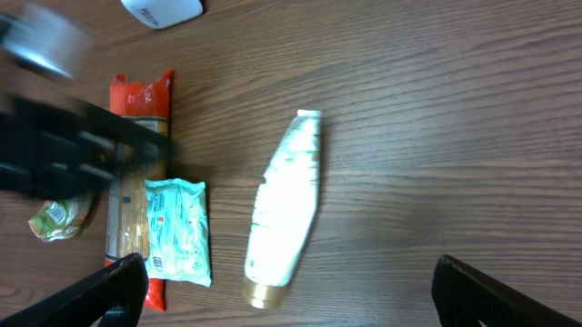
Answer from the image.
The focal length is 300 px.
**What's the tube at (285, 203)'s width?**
6.4 cm

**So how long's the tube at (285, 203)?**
22.8 cm

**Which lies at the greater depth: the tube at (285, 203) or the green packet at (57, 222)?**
the green packet

